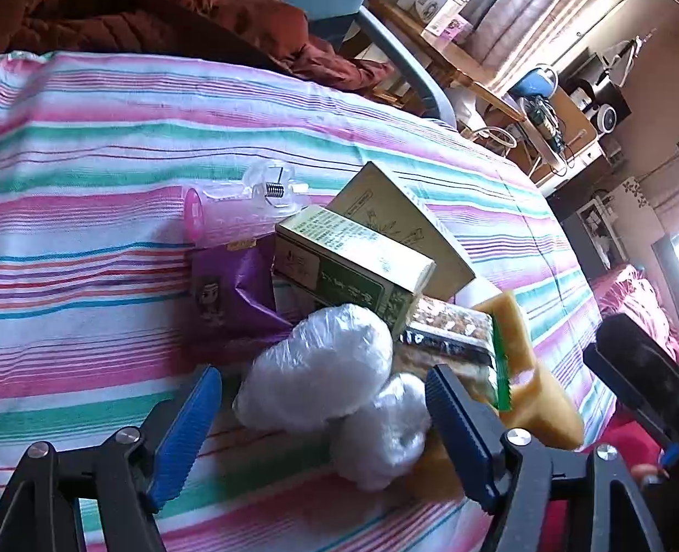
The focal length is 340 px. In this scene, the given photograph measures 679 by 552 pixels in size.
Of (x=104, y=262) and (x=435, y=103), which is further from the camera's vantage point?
(x=435, y=103)

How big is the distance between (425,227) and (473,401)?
122mm

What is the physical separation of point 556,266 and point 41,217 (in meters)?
0.612

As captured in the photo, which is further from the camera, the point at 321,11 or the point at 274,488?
the point at 321,11

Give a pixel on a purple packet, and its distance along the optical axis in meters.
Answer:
(228, 300), 0.134 meters

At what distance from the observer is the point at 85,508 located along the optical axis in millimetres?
82

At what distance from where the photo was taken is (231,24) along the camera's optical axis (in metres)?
0.312

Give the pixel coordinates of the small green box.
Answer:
[352,258]

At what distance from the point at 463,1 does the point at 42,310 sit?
1.274 meters

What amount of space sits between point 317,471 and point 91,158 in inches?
8.59

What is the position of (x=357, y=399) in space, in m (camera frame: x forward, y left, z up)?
(0.120, -0.007, -0.046)

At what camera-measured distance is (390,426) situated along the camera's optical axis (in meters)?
0.130

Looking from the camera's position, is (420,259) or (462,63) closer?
(420,259)

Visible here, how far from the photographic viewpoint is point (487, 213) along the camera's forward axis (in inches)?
15.64

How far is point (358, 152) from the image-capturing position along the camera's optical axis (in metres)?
0.300

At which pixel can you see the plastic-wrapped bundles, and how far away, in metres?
(323,365), 0.115 metres

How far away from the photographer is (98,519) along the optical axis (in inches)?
3.28

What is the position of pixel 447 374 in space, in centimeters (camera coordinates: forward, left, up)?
(10.3, -3.5, -3.2)

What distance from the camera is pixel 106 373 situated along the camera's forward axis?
0.386ft

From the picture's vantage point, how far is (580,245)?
6.892ft
